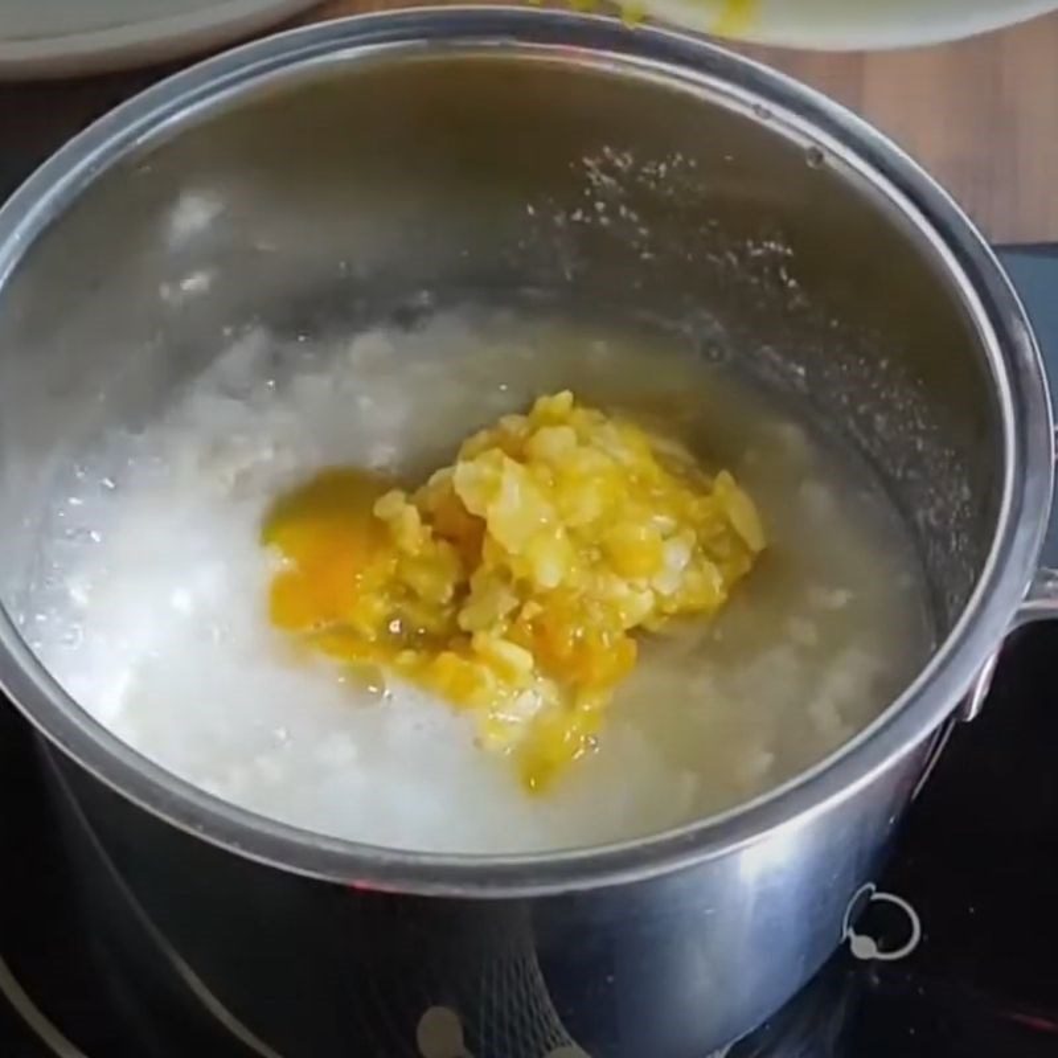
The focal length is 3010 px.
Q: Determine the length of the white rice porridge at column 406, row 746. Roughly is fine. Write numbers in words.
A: sixteen centimetres
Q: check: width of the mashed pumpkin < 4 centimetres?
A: no
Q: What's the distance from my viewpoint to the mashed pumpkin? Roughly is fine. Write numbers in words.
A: fifty-four centimetres
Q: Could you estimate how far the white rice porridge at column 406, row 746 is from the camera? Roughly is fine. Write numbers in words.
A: fifty-four centimetres
